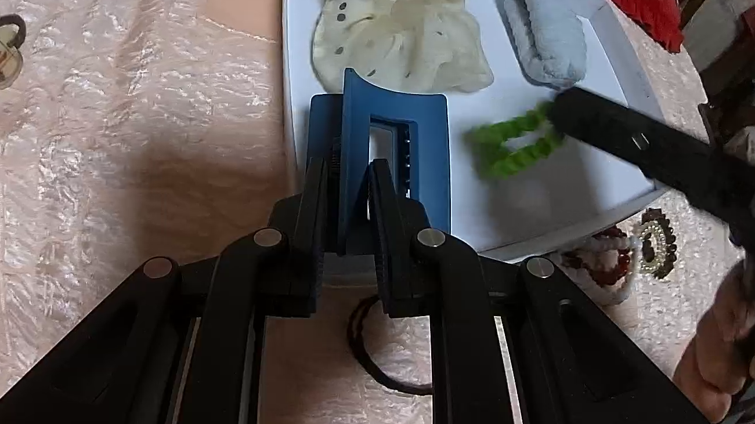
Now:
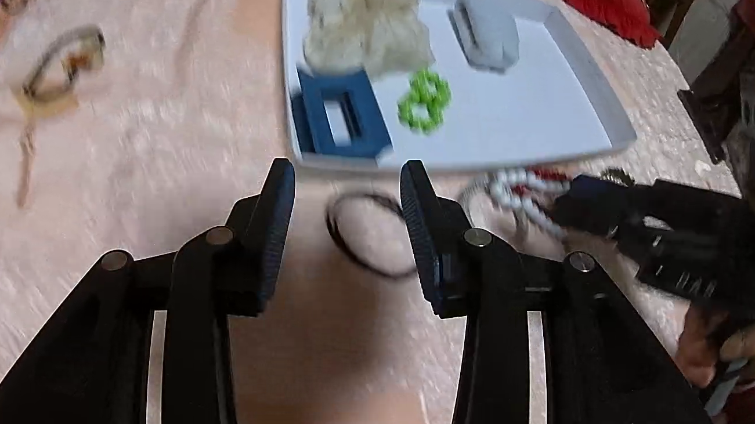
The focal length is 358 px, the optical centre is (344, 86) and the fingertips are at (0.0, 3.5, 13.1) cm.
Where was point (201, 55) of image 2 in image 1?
[154, 55]
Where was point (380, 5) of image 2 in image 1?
out of view
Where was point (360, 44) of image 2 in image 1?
[400, 50]
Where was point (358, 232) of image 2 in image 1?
[386, 341]
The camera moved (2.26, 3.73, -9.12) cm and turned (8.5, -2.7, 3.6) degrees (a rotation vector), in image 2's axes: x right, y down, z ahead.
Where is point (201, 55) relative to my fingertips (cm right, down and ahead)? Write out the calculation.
Same point in image 1: (154, 55)
Lens distortion: large, but it mostly cancels out here
With the camera's turn undone = (154, 55) rotated by (-8.5, 2.7, -3.6) degrees = (175, 119)
Parallax in y = 119 - 55 = 64 px
Pixels from centre = 119 - 86 = 33 px
Depth = (focal length * move down - pixels from centre * move ahead) / parallax = (358 * 3.73 - 33 * (-9.12)) / 64 = (1335.34 - (-300.96)) / 64 = 1636.3 / 64 = 25.6 cm
Right of the camera ~ -10.9 cm
Down from the camera ~ -2.3 cm
Offset = (right, down, depth) - fingertips = (-10.9, -2.3, 25.6) - (0.0, 3.5, 13.1) = (-10.9, -5.8, 12.5) cm
Would the fingertips close on that exact spot? no
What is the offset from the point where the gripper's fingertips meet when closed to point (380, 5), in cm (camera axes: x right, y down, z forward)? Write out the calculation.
Same point in image 1: out of view, so can't triangulate
Depth by eye ~ 28.7 cm
Right of the camera = (x - centre x) * depth / focal length = (380 - 344) * 28.7 / 358 = 2.9 cm
Down from the camera = (y - centre y) * depth / focal length = (5 - 86) * 28.7 / 358 = -6.5 cm
Offset = (right, down, depth) - fingertips = (2.9, -6.5, 28.7) - (0.0, 3.5, 13.1) = (2.9, -10.0, 15.6) cm
Would the fingertips close on that exact spot? no
